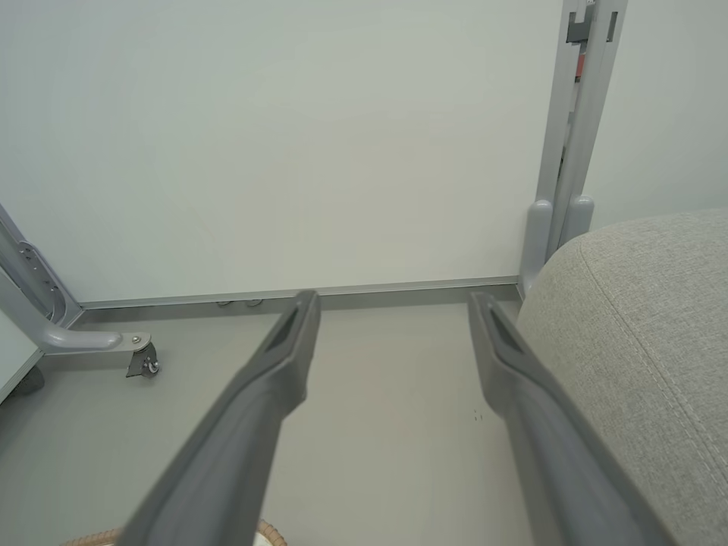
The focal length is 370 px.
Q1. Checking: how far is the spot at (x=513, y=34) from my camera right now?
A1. 51 centimeters or so.

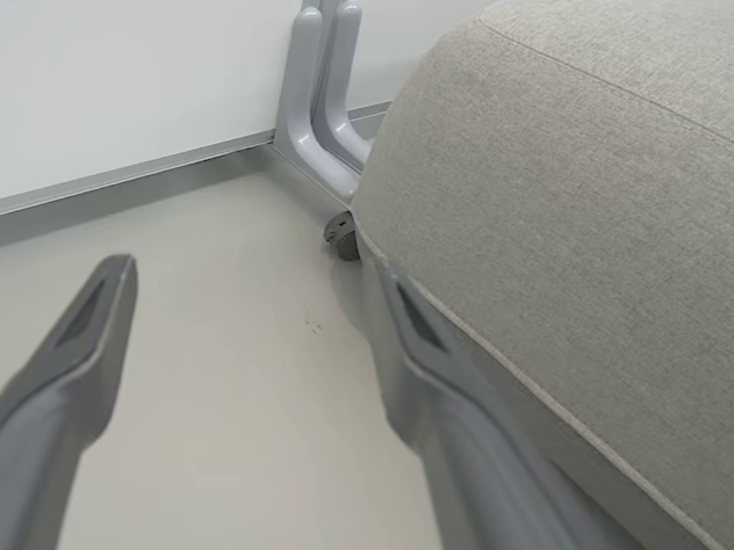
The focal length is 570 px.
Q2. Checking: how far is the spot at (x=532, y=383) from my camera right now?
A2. 49 centimeters or so.

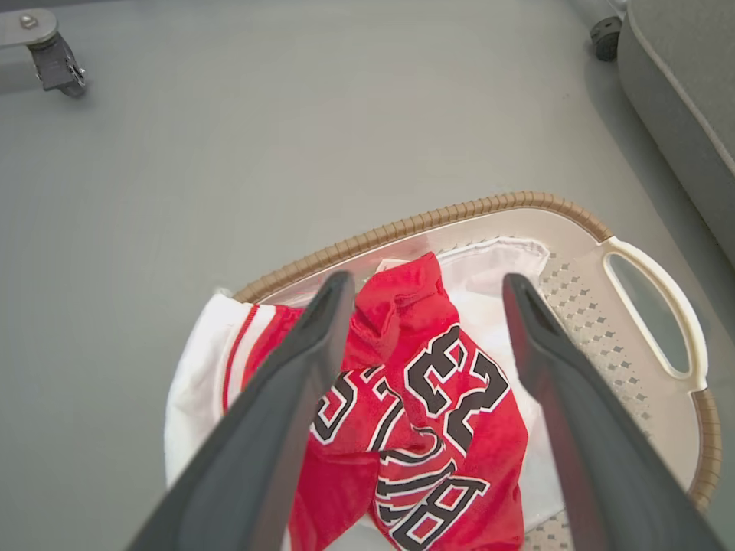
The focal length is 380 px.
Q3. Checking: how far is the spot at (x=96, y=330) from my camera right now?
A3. 39 centimeters or so.

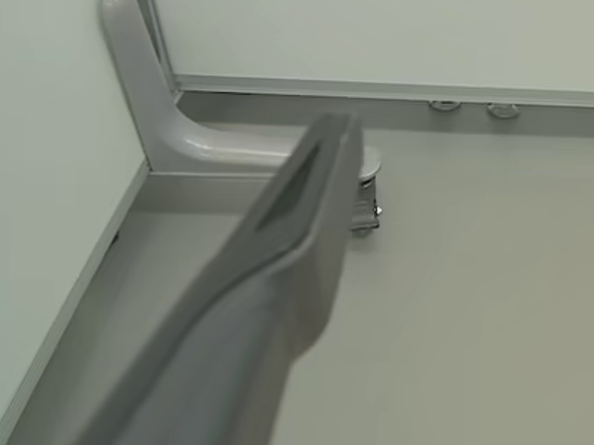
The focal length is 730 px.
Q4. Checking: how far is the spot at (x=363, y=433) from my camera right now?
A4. 62 centimeters or so.

